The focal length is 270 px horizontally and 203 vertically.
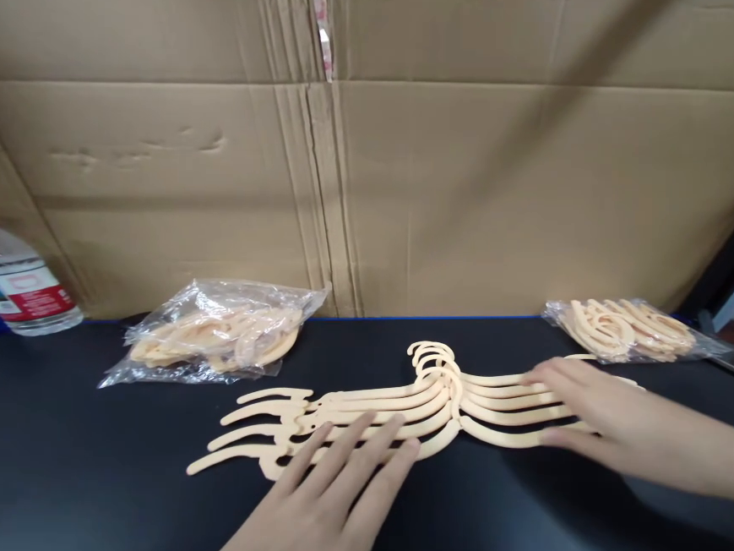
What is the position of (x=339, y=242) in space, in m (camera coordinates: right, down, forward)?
(-0.036, -0.065, 0.414)

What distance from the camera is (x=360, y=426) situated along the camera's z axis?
0.229 m

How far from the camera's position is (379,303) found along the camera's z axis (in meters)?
0.462

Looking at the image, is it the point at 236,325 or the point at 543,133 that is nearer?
the point at 543,133

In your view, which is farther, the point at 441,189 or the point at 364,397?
the point at 441,189

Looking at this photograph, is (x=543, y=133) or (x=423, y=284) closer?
(x=543, y=133)

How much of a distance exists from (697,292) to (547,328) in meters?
0.305

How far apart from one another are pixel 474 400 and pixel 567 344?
229 mm

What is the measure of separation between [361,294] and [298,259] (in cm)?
12.3

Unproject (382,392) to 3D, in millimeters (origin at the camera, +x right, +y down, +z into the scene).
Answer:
(19, 169, 297)

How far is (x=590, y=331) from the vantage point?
0.341 metres

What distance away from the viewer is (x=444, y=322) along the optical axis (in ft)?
1.587

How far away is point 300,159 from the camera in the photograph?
375 mm

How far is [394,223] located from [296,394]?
0.989 feet

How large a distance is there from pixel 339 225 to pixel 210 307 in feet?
0.738

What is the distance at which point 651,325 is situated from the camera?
1.052 feet

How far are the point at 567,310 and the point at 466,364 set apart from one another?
218 mm

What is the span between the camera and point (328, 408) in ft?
0.943

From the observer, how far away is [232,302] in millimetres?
473

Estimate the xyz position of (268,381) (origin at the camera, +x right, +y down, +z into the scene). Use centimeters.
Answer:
(-11.0, 16.3, 34.3)

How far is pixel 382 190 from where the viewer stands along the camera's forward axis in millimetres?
360
